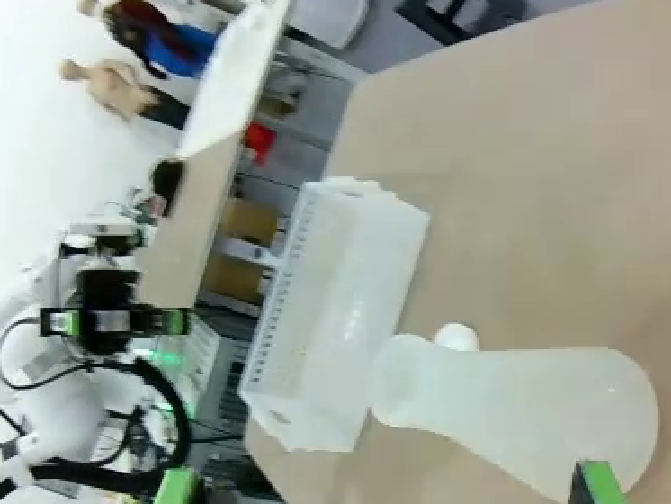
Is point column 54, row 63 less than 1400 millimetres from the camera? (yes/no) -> No.
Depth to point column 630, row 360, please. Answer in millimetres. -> ~378 millimetres.
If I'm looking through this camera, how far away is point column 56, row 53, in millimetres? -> ~3278 millimetres.
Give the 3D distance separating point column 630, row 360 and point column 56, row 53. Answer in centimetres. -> ~357.4 centimetres.
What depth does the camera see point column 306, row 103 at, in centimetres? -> ~354.4 centimetres.
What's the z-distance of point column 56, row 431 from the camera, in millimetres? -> ~676 millimetres.
